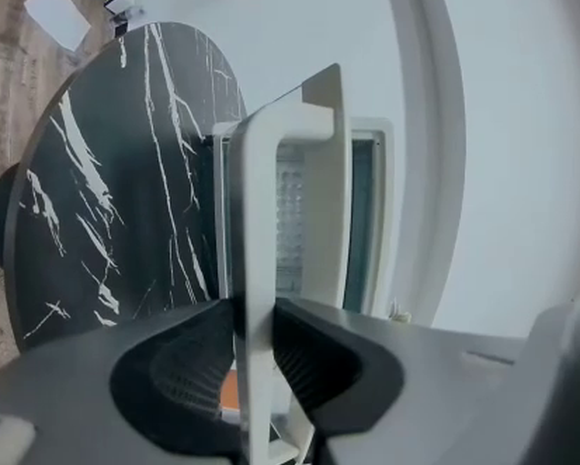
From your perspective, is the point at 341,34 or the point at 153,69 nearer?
the point at 153,69

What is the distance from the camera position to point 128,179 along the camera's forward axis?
0.443ft

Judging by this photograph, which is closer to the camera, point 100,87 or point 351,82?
point 100,87

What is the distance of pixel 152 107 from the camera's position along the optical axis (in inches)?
5.90

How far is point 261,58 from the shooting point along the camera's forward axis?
638 mm

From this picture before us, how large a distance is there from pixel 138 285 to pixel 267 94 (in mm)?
780

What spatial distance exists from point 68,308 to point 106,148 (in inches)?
4.36

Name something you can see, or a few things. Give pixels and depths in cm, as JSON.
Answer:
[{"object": "white door handle", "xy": [257, 264], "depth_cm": 9.6}]

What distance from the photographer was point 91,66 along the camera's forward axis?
7.4cm

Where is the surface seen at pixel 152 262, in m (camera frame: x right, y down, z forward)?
(-0.129, 0.032, 0.176)

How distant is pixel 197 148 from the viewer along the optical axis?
0.847 feet

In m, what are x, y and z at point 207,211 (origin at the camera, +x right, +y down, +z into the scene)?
(-0.124, -0.030, 0.300)

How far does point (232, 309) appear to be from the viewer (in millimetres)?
105

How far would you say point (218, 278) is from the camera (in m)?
0.333

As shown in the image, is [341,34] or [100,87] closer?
[100,87]

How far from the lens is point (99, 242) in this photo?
111 millimetres

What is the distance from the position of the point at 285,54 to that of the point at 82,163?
847 mm

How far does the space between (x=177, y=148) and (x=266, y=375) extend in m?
0.232
